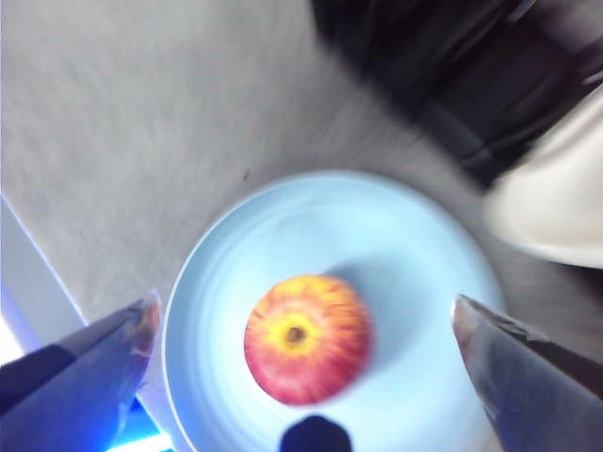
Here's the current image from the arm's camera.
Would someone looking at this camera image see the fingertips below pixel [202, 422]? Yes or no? no
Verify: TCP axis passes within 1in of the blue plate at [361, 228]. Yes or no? no
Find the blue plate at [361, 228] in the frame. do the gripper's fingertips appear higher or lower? lower
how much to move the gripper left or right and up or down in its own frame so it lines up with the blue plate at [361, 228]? 1.4in to the right, then 1.2in down
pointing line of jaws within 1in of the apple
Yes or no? no
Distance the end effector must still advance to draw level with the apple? about 2.3in
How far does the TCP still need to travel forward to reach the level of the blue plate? about 5.7in
